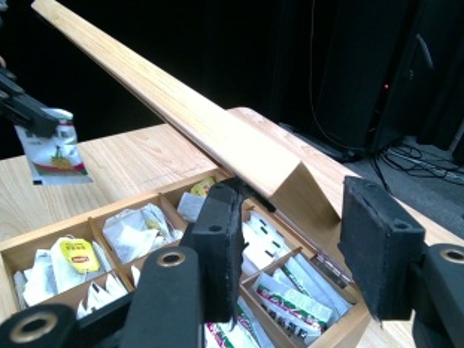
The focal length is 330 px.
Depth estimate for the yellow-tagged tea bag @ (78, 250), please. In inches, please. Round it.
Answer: 11in.
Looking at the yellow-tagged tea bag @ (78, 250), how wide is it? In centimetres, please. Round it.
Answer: 2cm.
